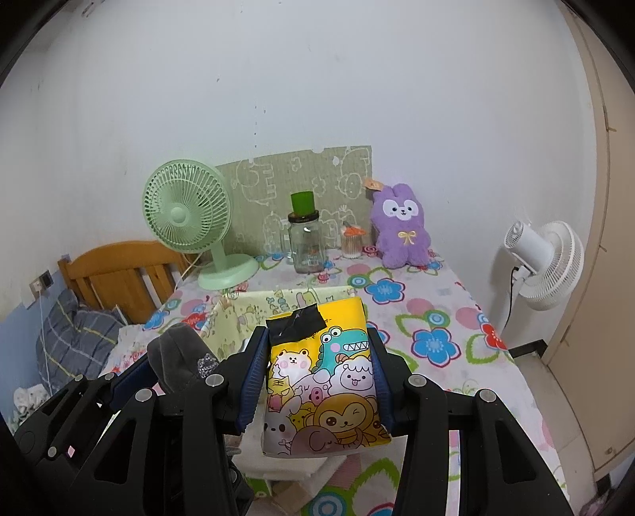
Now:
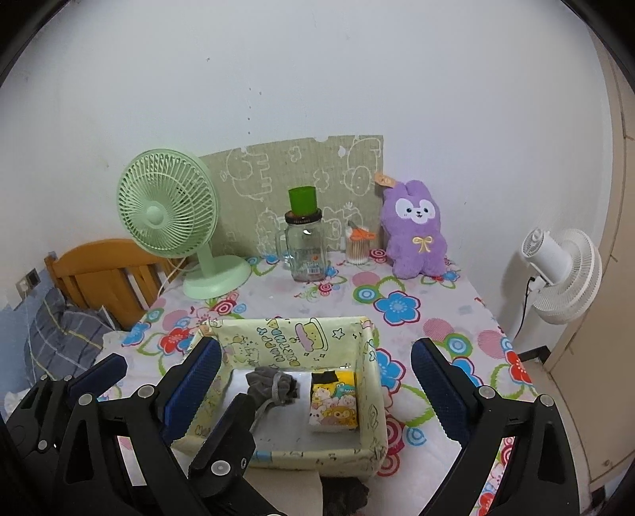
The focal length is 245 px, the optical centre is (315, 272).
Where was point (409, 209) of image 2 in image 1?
[394, 208]
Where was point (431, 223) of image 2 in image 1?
[414, 219]
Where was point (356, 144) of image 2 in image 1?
[348, 154]
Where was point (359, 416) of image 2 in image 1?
hidden
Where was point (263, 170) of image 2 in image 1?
[268, 178]
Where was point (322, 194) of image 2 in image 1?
[320, 198]
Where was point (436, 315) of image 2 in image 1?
[419, 296]
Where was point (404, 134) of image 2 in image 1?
[390, 144]
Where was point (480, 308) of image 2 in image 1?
[460, 290]
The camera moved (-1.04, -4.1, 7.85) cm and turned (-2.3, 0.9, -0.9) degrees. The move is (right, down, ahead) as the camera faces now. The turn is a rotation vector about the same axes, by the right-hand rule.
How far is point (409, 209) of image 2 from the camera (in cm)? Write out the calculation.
Match in image 1: (394, 208)
Lens distortion: too large to triangulate
Depth ≈ 46.9 cm
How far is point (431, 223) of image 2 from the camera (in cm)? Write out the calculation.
Match in image 1: (414, 219)
Lens distortion: too large to triangulate
Depth ≈ 45.9 cm
